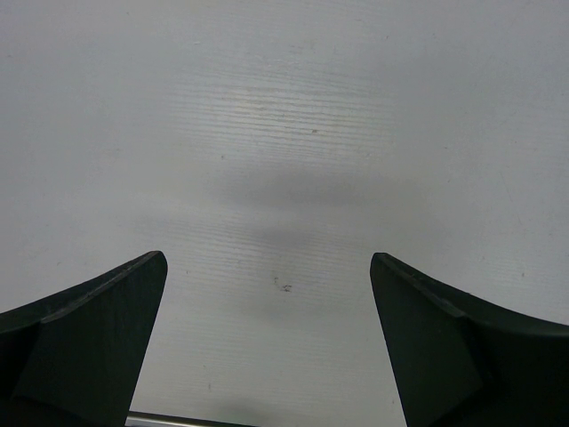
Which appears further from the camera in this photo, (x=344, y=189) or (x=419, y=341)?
(x=344, y=189)

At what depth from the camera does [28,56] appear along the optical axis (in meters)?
0.265

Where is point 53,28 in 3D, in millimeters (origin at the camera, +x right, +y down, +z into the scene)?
(-173, -145, 261)

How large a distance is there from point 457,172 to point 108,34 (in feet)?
0.942

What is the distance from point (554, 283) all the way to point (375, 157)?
180 millimetres

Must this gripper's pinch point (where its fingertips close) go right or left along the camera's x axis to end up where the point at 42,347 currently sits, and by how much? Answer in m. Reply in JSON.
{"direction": "left", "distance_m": 0.045}

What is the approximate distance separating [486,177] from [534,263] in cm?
8.3

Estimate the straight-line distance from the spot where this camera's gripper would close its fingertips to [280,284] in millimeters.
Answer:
145

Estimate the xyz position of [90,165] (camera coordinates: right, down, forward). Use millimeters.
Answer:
(-154, -44, 278)

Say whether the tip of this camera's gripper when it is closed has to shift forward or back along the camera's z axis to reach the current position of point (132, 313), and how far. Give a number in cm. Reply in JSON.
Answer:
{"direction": "back", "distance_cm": 3.3}

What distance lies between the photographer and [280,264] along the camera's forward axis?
0.286m

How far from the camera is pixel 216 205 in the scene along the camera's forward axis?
0.280 meters

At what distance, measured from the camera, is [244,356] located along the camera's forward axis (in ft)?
0.990

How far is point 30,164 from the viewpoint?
11.01 inches

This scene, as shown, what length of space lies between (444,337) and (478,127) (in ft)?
0.755

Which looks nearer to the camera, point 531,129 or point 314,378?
point 531,129

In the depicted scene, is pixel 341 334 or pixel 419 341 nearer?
pixel 419 341

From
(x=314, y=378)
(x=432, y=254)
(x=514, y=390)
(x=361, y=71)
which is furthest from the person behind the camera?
(x=314, y=378)

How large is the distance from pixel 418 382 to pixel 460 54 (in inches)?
9.66

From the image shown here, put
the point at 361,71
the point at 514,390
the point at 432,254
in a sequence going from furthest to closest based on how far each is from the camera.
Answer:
the point at 432,254 > the point at 361,71 > the point at 514,390

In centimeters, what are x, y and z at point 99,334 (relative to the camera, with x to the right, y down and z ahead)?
(-5.0, 3.2, 9.5)

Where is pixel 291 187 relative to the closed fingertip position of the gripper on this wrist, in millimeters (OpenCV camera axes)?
(13, -42, 125)

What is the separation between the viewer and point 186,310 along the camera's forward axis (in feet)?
0.974

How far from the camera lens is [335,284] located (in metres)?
0.287

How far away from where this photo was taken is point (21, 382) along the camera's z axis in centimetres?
6.7

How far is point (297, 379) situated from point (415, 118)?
0.779 ft

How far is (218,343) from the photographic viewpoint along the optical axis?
11.84 inches
